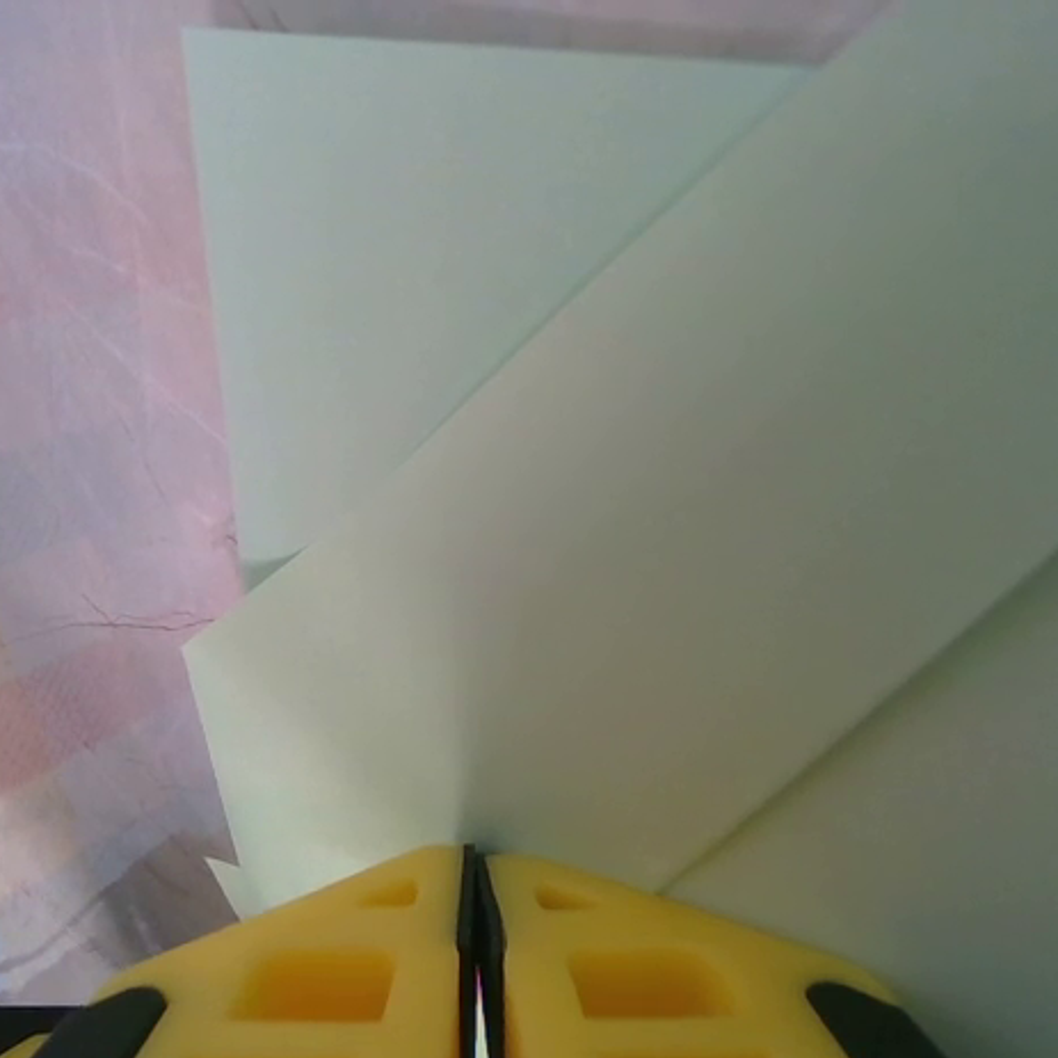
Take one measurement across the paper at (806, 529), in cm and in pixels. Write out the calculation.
Real span ≈ 3.1 cm
Edge pixels: (592, 284), (924, 664)
Span in pixels = √((924 − 592)² + (664 − 284)²) = 505 px
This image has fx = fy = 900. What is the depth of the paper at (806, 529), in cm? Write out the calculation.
Depth = focal length × real span / span in pixels = 900 × 3.1 / 505 = 5.5 cm
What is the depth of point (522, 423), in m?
0.066
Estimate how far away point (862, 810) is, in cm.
6.0
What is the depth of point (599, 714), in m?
0.072
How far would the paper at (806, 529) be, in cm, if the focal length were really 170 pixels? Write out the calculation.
Depth = focal length × real span / span in pixels = 170 × 3.1 / 505 = 1.0 cm
